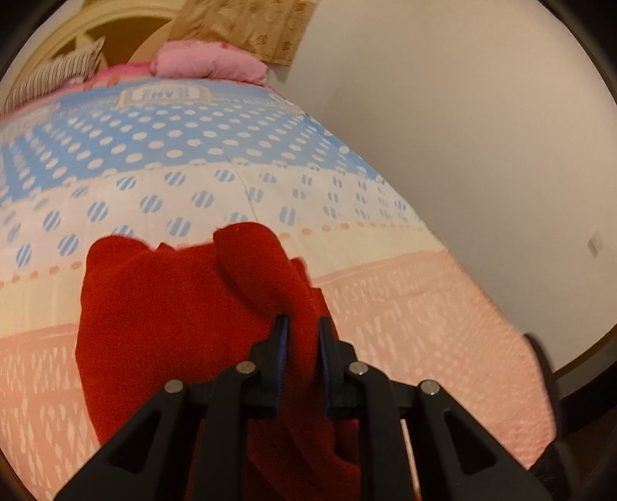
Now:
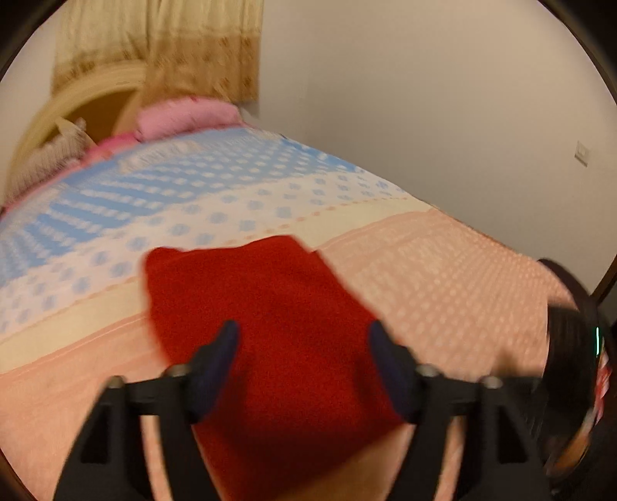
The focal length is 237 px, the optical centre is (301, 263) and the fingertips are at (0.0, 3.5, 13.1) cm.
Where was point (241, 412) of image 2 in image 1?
out of view
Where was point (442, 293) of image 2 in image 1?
[439, 370]
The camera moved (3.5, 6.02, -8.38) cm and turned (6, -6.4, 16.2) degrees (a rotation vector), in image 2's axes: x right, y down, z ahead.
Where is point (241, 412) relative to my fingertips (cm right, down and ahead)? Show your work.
In image 1: out of view, so can't triangulate
Estimated depth ≈ 12.3 cm
Right of the camera ≈ -3.8 cm
Down from the camera ≈ 9.3 cm
Offset = (right, down, depth) - fingertips = (-3.8, 9.3, 12.3) - (0.0, 3.5, 13.1) = (-3.8, 5.8, -0.8) cm
Between the fingers? no
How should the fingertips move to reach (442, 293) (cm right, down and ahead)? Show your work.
In image 1: (439, 370)
Lens distortion: too large to triangulate
Estimated depth ≈ 29.3 cm
Right of the camera ≈ 20.1 cm
Down from the camera ≈ 4.2 cm
Offset = (right, down, depth) - fingertips = (20.1, 4.2, 29.3) - (0.0, 3.5, 13.1) = (20.1, 0.7, 16.2) cm
Between the fingers? no
